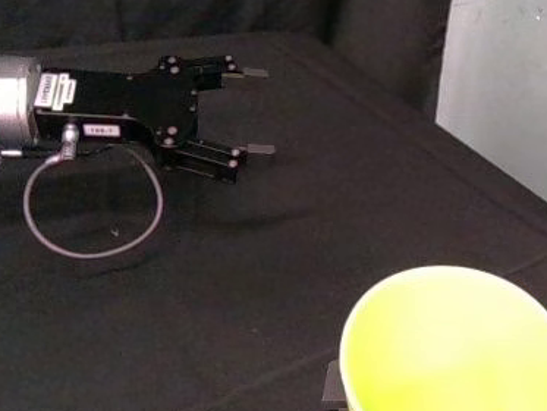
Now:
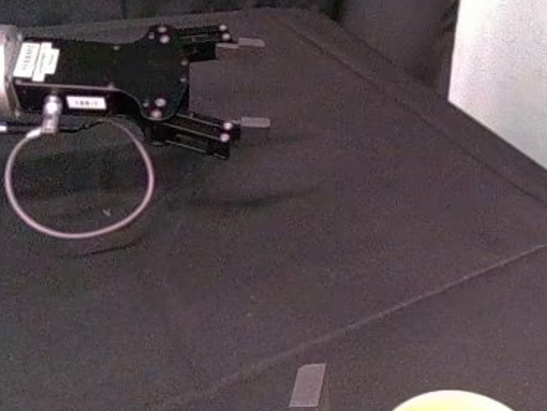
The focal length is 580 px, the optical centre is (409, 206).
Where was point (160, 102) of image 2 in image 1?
[172, 130]
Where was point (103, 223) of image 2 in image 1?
[114, 244]
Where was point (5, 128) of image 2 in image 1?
[20, 152]
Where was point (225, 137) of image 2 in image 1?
[233, 163]
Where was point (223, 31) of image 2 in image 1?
[229, 61]
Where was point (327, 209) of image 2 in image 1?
[325, 229]
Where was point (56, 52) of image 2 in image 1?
[73, 82]
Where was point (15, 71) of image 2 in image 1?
[36, 100]
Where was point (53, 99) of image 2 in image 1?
[71, 127]
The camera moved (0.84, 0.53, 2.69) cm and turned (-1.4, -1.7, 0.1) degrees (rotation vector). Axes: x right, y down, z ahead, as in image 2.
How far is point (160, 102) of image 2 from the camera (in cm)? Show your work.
Same point in image 1: (172, 130)
Lens distortion: small
Without the rotation = (172, 130) rotated by (1.4, 1.7, -0.1) degrees = (191, 117)
Parallax in x = 191 - 160 = 31 px
Pixels from centre = 191 - 409 = -218 px
Depth = (focal length * move right - pixels from centre * move ahead) / parallax = (580 * 0.84 - (-218) * 2.69) / 31 = (487.2 - (-586.42)) / 31 = 1073.62 / 31 = 34.6 cm
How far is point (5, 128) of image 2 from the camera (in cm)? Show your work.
Same point in image 1: (20, 152)
Lens distortion: small
Without the rotation = (20, 152) rotated by (1.4, 1.7, -0.1) degrees = (43, 139)
Parallax in x = 43 - 5 = 38 px
Pixels from centre = 43 - 409 = -366 px
Depth = (focal length * move right - pixels from centre * move ahead) / parallax = (580 * 0.84 - (-366) * 2.69) / 38 = (487.2 - (-984.54)) / 38 = 1471.74 / 38 = 38.7 cm
